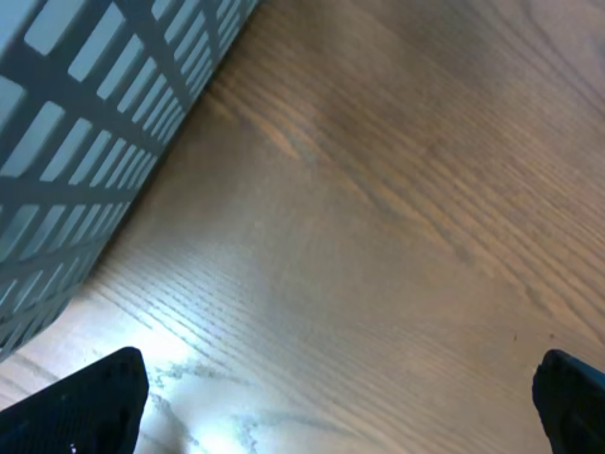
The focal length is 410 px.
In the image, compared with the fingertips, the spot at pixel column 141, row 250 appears higher.
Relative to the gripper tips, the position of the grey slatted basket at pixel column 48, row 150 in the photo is higher.
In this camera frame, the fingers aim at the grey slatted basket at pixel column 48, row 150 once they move up.
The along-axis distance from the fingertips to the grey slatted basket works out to 6.8 cm.
